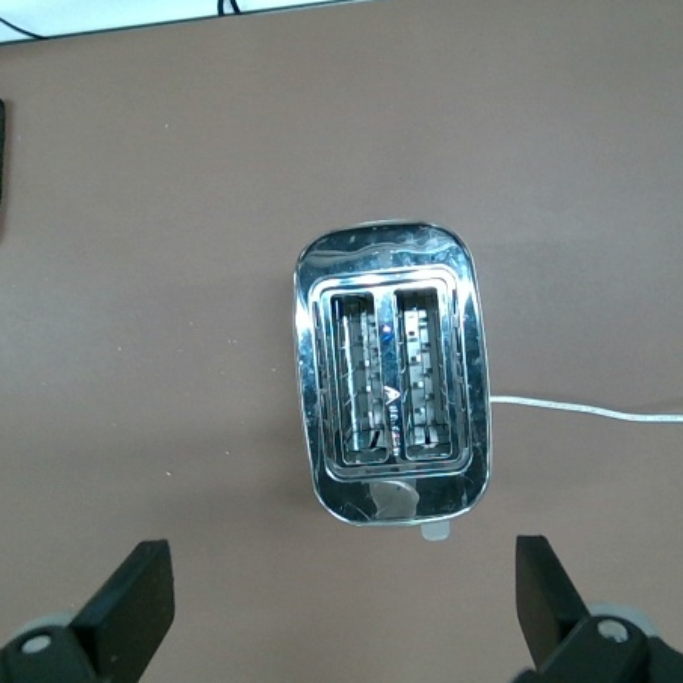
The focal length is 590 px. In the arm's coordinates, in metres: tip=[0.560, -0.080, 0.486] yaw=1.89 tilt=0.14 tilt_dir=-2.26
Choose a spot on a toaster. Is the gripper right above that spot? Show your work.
Toaster: at (392, 379)
Going straight down, the gripper lands at: (396, 410)
Error right in the image ≈ -0.003 m
Error up in the image ≈ 0.026 m
Image right, in the arm's axes = (cos(yaw), sin(yaw)) = (cos(1.89), sin(1.89)) = (-0.314, 0.949)
Image up, in the arm's axes = (-sin(yaw), cos(yaw)) = (-0.949, -0.314)
Move = error right × image right + error up × image up = -0.003 × (-0.314, 0.949) + 0.026 × (-0.949, -0.314) = (-0.024, -0.011) m
New position = tip + move = (0.560, -0.080) + (-0.024, -0.011) = (0.536, -0.091) m
Distance to move = √((-0.024)² + (-0.011)²) = 0.026 m
Lined up (within 0.02 m)? 0.026 ≥ 0.02, so no
